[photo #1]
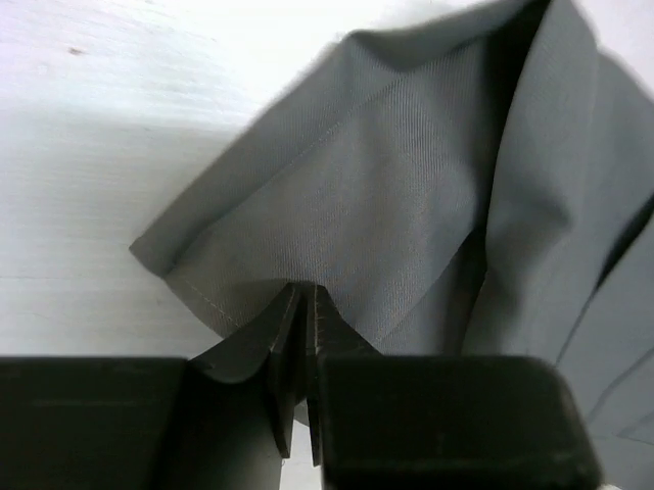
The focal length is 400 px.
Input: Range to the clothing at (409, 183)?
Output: 15.0 cm.
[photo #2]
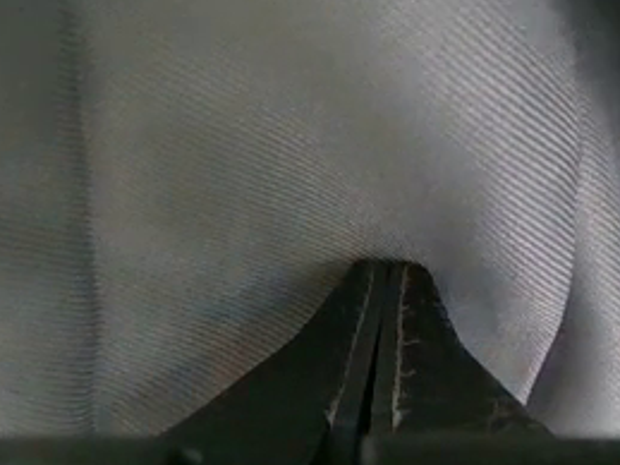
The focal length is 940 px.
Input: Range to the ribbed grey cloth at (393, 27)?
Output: 10.7 cm.
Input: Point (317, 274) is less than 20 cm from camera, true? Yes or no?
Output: Yes.
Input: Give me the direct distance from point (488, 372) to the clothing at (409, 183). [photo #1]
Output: 12.2 cm.
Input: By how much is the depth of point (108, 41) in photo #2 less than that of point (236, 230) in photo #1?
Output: 3.1 cm.
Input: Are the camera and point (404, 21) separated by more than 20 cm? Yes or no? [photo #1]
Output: No.
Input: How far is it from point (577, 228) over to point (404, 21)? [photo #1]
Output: 11.7 cm.
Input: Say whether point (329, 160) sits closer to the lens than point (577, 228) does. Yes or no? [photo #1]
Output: Yes.
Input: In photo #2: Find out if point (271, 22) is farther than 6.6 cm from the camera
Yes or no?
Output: Yes.
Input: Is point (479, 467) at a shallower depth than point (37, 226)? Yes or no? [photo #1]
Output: Yes.
